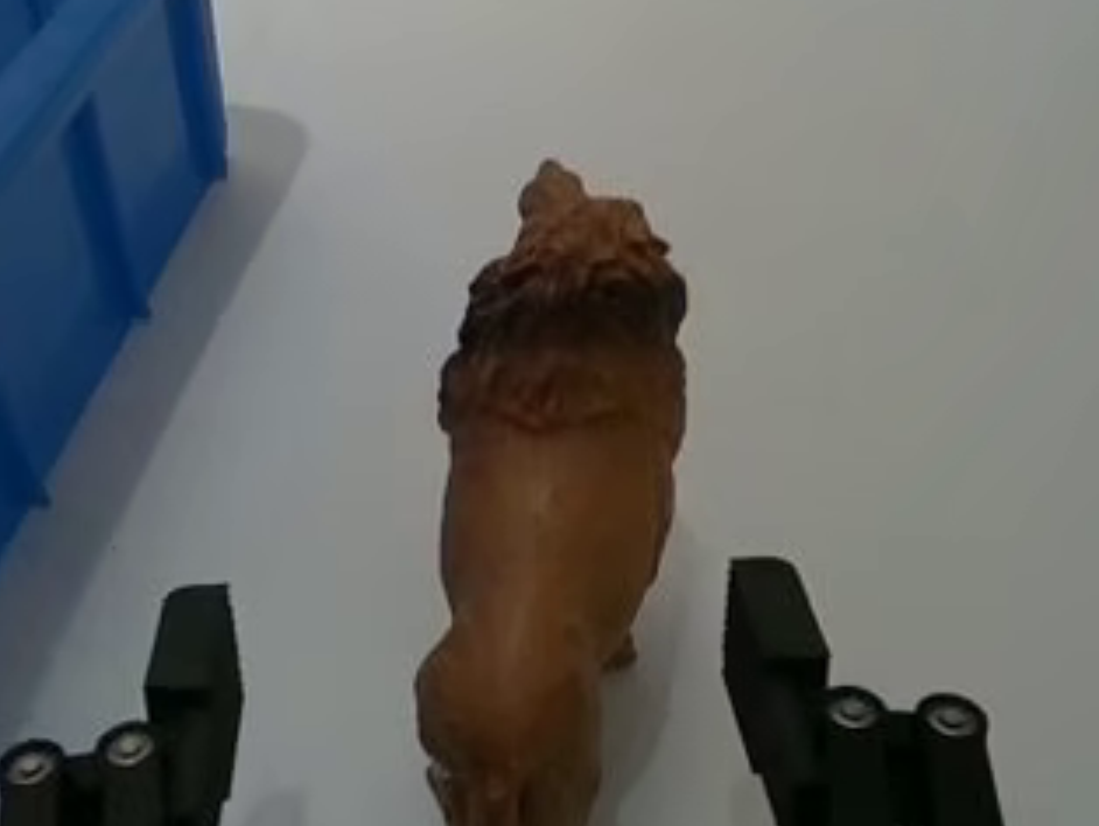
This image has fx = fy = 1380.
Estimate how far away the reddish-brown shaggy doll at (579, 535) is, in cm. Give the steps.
Actual span ≈ 3.0 cm
Endpoints: (439, 526), (666, 542)
Span in the image = √((666 - 439)² + (542 - 526)²) = 228 px
Distance = focal length × actual span / span in the image = 1380 × 3.0 / 228 = 18.2 cm
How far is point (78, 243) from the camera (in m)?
0.237
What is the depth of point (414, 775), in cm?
20.0
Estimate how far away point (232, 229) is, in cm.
29.3
